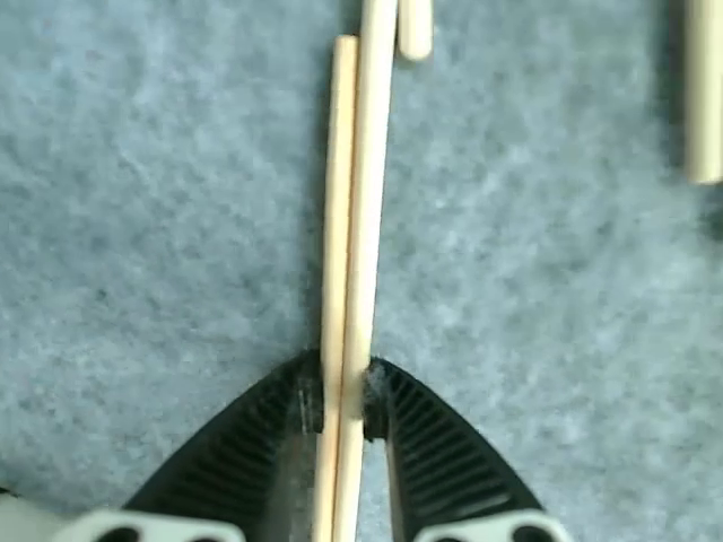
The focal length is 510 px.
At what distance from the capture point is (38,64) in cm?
9.5

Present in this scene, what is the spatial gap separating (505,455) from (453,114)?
8.7 cm

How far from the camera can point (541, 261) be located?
111mm

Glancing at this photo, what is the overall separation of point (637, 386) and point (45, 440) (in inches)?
5.82

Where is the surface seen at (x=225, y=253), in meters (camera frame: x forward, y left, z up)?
(0.111, 0.032, 0.004)

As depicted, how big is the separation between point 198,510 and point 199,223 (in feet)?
0.19

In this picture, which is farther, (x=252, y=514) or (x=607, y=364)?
(x=607, y=364)

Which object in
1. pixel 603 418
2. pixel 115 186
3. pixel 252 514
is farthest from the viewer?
pixel 603 418

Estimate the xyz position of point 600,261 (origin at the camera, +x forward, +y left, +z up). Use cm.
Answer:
(11.1, -4.9, 0.2)

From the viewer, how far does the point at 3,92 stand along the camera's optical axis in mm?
97

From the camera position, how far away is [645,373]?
0.400 feet

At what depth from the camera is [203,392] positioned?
12.4 cm

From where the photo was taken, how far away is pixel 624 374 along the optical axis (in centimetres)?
12.2

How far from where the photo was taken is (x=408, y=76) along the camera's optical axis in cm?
9.6

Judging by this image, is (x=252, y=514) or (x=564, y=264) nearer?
(x=252, y=514)

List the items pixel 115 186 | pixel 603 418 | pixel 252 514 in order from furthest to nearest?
pixel 603 418 > pixel 115 186 > pixel 252 514

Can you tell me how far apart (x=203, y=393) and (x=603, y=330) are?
9.6cm

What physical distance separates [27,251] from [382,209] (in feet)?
0.25

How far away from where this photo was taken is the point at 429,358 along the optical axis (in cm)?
12.1

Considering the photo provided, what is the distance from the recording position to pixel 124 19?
9.2cm

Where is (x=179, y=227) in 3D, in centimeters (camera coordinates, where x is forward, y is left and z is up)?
(10.8, 4.1, 0.9)

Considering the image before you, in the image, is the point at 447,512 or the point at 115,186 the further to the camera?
the point at 115,186
